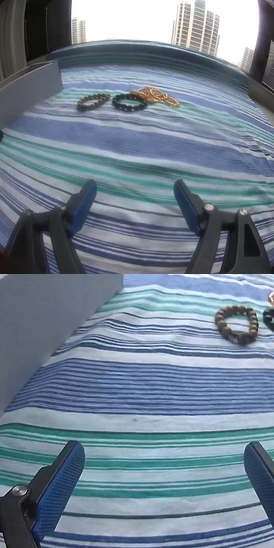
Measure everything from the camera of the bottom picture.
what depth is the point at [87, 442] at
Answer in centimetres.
Somewhere near 16.2 centimetres.
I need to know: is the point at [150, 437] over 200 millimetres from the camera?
no
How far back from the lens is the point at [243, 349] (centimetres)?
Depth: 21.8 centimetres.
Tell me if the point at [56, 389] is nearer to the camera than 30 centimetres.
yes
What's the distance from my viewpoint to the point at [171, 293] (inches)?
10.9 inches.
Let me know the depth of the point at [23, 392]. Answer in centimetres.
The depth is 18.4 centimetres.
